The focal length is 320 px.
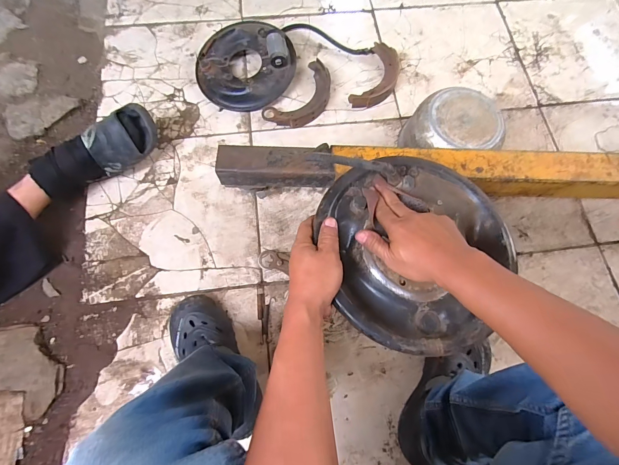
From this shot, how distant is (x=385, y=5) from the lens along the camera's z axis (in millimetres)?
975

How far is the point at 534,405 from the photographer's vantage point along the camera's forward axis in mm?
379

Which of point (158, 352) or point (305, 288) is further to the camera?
point (158, 352)

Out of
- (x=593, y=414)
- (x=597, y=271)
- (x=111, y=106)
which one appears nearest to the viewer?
(x=593, y=414)

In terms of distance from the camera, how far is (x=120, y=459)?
0.726 feet

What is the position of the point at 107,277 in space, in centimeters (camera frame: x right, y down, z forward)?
(-45.1, 10.1, 71.0)

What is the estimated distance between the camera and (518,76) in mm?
908

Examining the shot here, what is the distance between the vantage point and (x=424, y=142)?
72.0cm

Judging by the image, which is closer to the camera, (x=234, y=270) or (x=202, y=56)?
(x=234, y=270)

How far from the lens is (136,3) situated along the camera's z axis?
3.068ft

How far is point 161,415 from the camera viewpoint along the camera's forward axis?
30.6 centimetres

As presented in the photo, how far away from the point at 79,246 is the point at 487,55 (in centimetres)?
119.8

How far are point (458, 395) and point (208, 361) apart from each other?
1.261 ft

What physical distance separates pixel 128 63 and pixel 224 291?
0.694 m

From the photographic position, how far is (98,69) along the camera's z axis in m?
0.871

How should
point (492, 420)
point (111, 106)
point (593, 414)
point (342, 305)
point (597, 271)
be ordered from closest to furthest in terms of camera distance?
point (593, 414) < point (342, 305) < point (492, 420) < point (597, 271) < point (111, 106)

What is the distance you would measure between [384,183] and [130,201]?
623 mm

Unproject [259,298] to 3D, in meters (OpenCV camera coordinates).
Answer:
(-0.110, 0.146, 0.699)

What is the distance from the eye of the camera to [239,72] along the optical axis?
2.905 ft

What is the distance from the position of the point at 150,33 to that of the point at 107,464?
41.37 inches

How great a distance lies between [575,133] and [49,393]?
137.9 cm

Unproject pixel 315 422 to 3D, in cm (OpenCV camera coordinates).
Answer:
(0.6, 16.5, 27.7)

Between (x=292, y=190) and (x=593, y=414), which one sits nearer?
(x=593, y=414)
